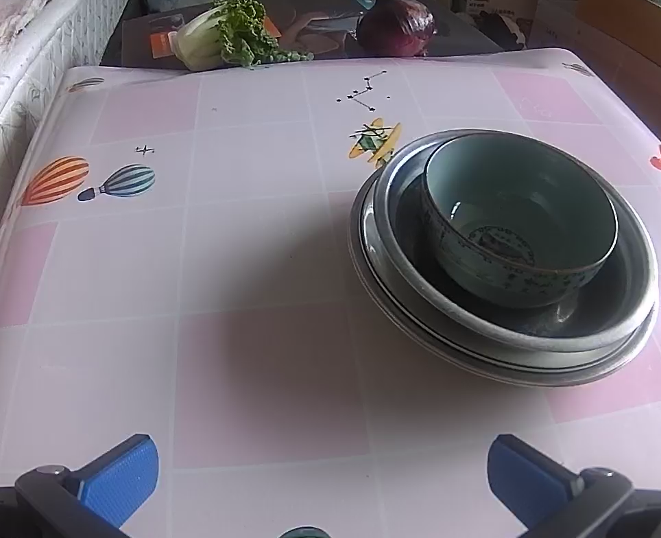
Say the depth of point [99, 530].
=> 67 mm
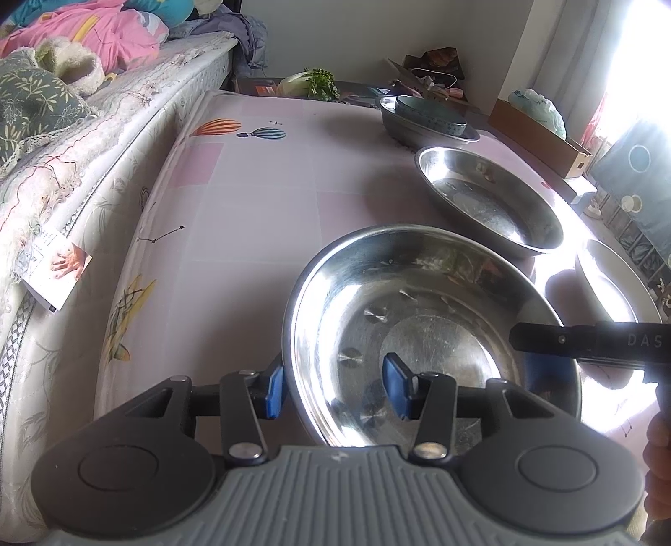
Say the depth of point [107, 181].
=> 300 mm
